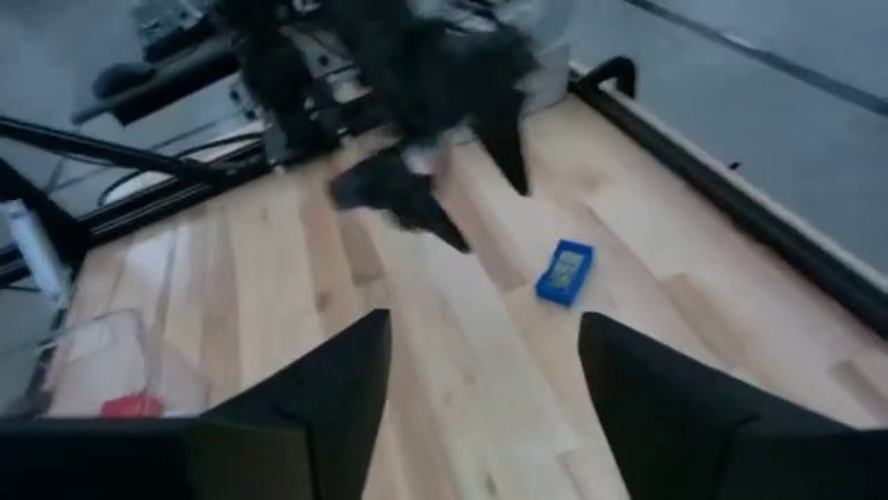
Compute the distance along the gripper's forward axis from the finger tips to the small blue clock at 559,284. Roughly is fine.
Roughly 28cm

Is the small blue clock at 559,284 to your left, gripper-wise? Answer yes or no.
No

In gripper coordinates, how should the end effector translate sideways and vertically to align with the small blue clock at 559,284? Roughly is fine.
Right: 9cm / down: 11cm

